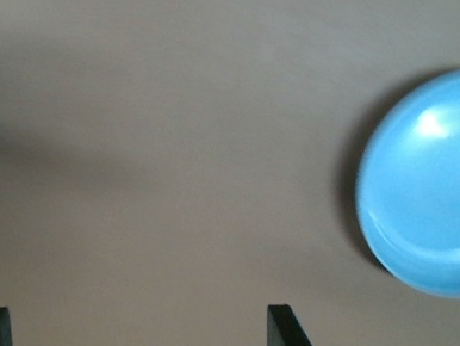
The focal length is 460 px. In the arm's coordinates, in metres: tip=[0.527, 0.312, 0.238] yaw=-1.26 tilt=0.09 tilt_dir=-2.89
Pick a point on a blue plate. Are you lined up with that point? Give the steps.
Blue plate: at (458, 181)
Spot straight below the gripper: (156, 157)
Offset right in the image: about 0.264 m
Offset up in the image: about -0.024 m
Image right, in the arm's axes = (cos(yaw), sin(yaw)) = (cos(-1.26), sin(-1.26)) = (0.306, -0.952)
Image up, in the arm's axes = (-sin(yaw), cos(yaw)) = (0.952, 0.306)
Move = offset right * image right + offset up * image up = 0.264 * (0.306, -0.952) + (-0.024) * (0.952, 0.306) = (0.058, -0.259) m
Target = tip + move = (0.527, 0.312) + (0.058, -0.259) = (0.585, 0.053) m
Length of the move = sqrt(0.058^2 + (-0.259)^2) = 0.265 m
Lined up (within 0.02 m)? 0.265 >= 0.02, so no
